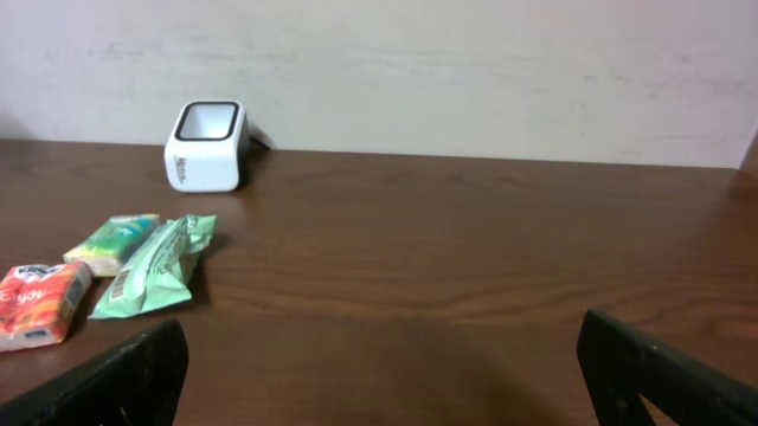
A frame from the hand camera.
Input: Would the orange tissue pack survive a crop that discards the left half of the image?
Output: no
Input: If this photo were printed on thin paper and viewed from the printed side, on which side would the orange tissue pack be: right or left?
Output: left
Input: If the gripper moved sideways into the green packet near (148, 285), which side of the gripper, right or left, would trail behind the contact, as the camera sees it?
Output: right
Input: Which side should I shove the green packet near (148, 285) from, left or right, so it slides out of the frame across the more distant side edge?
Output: left
